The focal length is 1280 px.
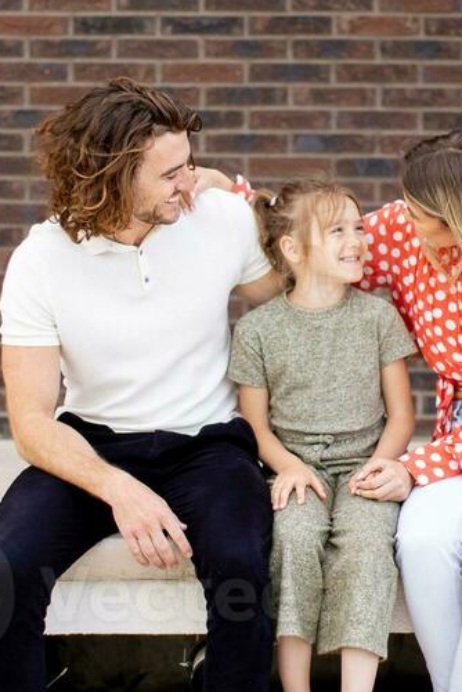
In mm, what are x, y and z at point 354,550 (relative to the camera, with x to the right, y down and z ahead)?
(256, 423, 2685)

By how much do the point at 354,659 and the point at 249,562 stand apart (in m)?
0.30

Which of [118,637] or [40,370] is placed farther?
[118,637]

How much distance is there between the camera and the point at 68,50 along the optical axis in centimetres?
401

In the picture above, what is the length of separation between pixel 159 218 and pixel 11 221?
1.31 metres

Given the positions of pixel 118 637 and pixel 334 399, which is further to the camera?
pixel 118 637

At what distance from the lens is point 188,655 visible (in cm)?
300

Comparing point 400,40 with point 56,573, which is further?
point 400,40

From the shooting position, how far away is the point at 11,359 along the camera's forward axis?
2850 mm

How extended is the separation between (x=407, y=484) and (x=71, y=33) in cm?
197

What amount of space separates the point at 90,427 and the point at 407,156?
948mm

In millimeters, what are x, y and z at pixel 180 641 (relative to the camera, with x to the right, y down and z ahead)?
(-151, 881, 3870)

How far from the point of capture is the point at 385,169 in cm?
406

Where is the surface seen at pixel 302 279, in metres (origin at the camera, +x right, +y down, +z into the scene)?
(0.17, -0.16, 3.01)

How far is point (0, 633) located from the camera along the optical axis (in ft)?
8.39

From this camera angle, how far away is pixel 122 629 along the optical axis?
9.20 ft

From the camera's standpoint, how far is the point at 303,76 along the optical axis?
13.2ft

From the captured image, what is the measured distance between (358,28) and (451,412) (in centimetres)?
154

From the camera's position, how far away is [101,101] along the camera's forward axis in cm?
285

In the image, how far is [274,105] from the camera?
4.03 meters

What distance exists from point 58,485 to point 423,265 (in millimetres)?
972
